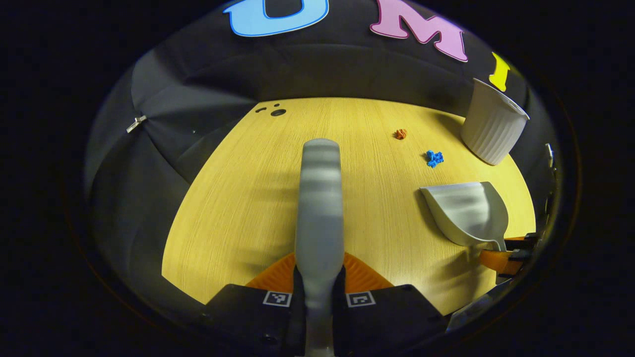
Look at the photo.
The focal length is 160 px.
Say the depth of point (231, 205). 25.7 centimetres
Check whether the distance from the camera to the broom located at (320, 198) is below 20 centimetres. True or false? true
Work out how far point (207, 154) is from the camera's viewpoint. 51.0 centimetres
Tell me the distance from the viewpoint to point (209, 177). 30.8 centimetres
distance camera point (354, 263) 11.2 centimetres
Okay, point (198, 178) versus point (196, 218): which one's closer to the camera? point (196, 218)
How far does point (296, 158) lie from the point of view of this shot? 32.6 centimetres
